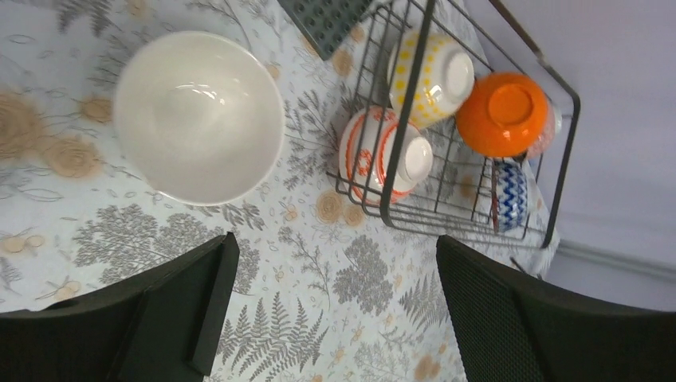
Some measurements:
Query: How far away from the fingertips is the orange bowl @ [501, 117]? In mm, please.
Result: 359 mm.
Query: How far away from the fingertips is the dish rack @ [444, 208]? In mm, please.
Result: 430 mm.
